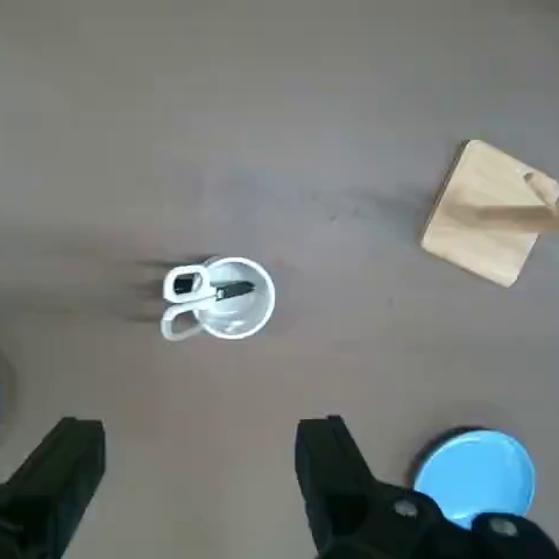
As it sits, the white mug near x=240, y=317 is 9.4 cm tall.
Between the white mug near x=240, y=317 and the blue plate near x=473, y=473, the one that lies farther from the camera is the blue plate.
